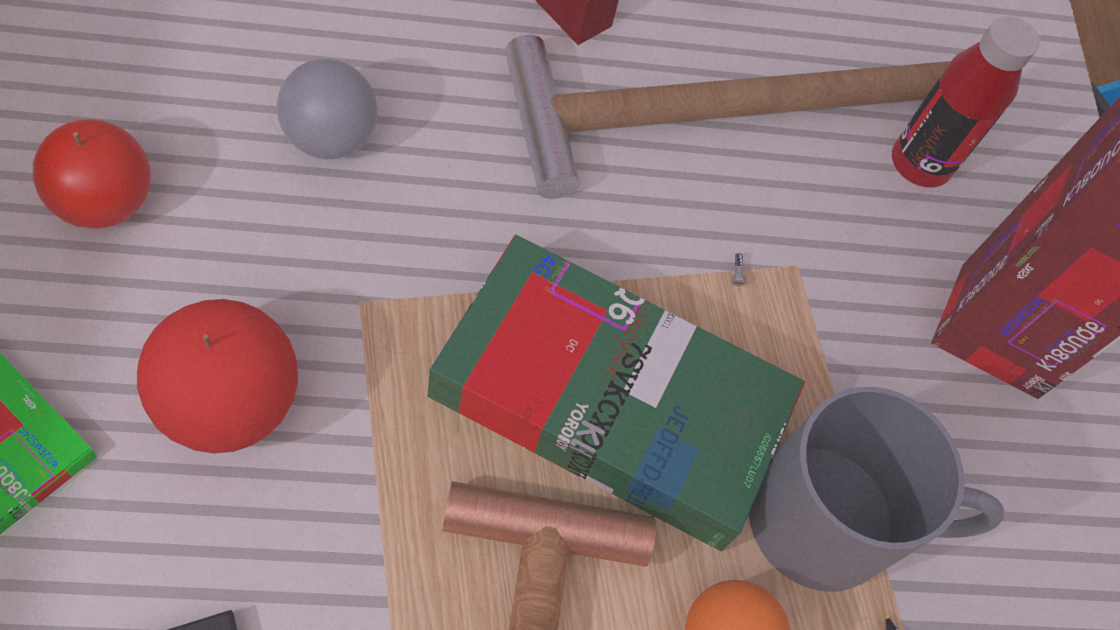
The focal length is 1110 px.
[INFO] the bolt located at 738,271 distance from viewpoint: 26.9 inches.
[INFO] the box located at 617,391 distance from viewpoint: 23.6 inches.
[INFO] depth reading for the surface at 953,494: 21.7 inches.
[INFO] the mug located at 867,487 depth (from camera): 24.9 inches.
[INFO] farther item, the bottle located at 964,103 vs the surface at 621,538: The bottle located at 964,103.
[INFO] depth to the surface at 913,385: 26.5 inches.
